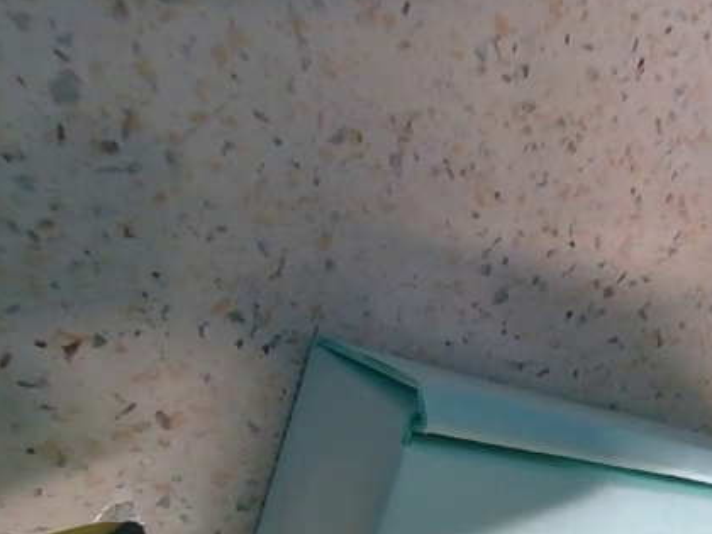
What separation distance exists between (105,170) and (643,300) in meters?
0.117

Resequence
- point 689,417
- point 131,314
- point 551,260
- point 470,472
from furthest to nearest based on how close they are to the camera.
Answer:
point 689,417, point 551,260, point 131,314, point 470,472

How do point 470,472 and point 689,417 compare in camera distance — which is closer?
point 470,472

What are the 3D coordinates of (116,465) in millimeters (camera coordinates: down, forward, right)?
(33, 113, -40)

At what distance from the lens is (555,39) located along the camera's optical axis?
133 millimetres

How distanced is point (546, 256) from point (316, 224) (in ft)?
0.169

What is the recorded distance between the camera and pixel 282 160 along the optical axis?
4.60 inches

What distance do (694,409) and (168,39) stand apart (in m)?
0.146

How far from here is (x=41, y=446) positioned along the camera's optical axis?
0.109 meters

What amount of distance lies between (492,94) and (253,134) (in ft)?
0.156

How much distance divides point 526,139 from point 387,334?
0.160 feet

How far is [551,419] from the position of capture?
0.300 ft

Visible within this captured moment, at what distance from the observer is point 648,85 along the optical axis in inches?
5.62

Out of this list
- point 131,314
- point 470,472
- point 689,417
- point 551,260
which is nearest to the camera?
point 470,472

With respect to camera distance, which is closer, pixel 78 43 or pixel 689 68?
pixel 78 43

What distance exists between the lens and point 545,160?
0.136 meters

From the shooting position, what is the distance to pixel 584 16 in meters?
0.135

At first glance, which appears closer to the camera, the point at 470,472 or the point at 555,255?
the point at 470,472

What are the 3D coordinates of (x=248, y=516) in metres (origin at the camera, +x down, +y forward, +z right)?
(0.046, 0.122, -0.020)

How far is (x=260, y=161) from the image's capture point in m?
0.116

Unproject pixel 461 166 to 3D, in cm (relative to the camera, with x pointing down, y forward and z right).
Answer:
(-1.9, 12.9, 2.1)

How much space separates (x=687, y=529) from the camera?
10.4 cm

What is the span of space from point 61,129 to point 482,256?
77mm
